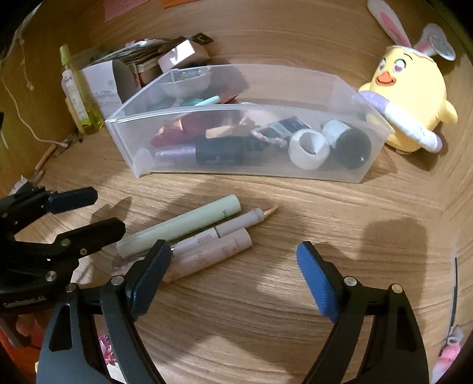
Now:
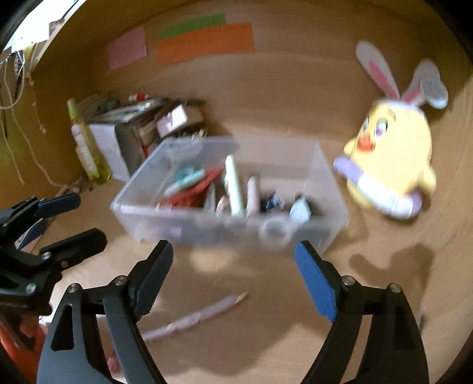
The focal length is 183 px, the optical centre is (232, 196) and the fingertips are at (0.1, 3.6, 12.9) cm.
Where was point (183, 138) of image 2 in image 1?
[189, 69]
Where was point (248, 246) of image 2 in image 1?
[275, 167]
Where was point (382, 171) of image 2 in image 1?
[406, 101]
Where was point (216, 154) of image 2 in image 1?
[228, 81]
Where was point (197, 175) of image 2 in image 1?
[207, 102]
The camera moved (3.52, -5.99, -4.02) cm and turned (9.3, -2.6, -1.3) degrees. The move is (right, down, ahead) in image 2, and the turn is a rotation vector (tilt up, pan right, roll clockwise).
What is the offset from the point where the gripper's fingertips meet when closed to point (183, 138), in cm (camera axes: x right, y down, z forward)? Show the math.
Match in image 1: (189, 69)
Lens distortion: too large to triangulate
Estimated depth: about 33.2 cm
Right of the camera: about -9.5 cm
Down from the camera: about -11.2 cm
From the fingertips = (right, down, depth) - fingertips = (-9.5, -11.2, 33.2) - (0.1, 3.6, 12.9) = (-9.6, -14.8, 20.3) cm
Would closing now pinch that exact spot? no
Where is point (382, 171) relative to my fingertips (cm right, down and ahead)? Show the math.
Match in image 1: (406, 101)
Lens distortion: too large to triangulate
Estimated depth: about 17.1 cm
Right of the camera: about 18.7 cm
Down from the camera: about -3.2 cm
From the fingertips = (right, down, depth) - fingertips = (18.7, -3.2, 17.1) - (0.1, 3.6, 12.9) = (18.6, -6.8, 4.2) cm
Would closing now pinch that exact spot? no
